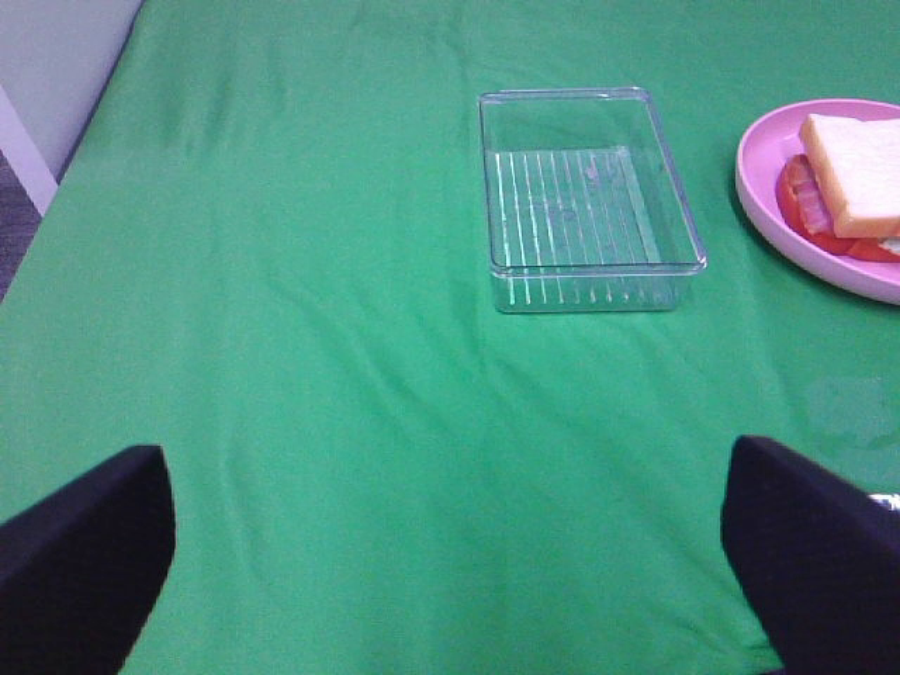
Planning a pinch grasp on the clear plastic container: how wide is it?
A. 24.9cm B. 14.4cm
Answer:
B
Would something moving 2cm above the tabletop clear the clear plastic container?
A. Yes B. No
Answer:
B
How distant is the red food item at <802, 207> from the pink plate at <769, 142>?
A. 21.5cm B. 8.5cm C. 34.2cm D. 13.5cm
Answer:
B
